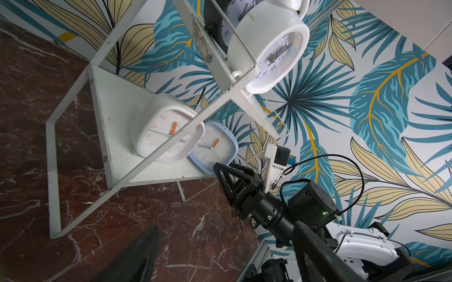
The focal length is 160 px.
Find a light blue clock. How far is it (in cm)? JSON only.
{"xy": [215, 149], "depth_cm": 32.7}
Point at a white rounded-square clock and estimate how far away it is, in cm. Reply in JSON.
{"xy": [167, 114], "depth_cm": 21.5}
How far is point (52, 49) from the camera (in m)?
0.398
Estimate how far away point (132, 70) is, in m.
0.596
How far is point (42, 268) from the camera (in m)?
0.213
